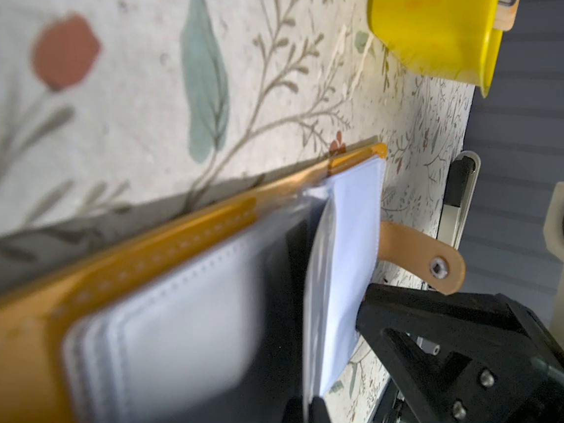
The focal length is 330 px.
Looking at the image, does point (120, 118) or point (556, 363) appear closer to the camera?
point (120, 118)

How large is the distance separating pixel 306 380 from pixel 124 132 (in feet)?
0.25

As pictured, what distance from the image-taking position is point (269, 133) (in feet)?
0.28

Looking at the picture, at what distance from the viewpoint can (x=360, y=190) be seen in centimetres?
12.8

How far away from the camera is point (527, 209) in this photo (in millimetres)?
572

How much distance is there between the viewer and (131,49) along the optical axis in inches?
2.02

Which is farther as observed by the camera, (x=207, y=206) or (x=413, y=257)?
(x=413, y=257)

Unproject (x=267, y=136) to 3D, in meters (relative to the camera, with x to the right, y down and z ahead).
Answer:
(-0.003, -0.017, 0.084)

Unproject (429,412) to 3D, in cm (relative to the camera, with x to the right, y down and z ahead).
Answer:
(7.2, 9.2, 15.4)

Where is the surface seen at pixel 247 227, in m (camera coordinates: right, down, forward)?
(-0.007, 0.003, 0.073)

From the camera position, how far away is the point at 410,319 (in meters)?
0.16

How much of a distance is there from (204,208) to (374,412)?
0.35 meters

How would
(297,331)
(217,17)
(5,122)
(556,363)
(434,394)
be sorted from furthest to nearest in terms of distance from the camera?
(434,394) → (556,363) → (297,331) → (217,17) → (5,122)

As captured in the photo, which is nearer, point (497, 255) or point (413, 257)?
point (413, 257)

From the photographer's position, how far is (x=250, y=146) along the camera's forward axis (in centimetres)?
7.9

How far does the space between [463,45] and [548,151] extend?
0.60 meters

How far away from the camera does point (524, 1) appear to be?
55.1 centimetres

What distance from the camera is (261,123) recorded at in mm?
81

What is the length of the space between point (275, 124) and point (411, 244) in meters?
0.10

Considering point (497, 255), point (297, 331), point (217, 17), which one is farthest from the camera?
point (497, 255)

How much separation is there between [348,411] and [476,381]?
0.10 meters

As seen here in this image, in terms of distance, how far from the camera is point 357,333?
0.17m

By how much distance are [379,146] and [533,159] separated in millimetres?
569
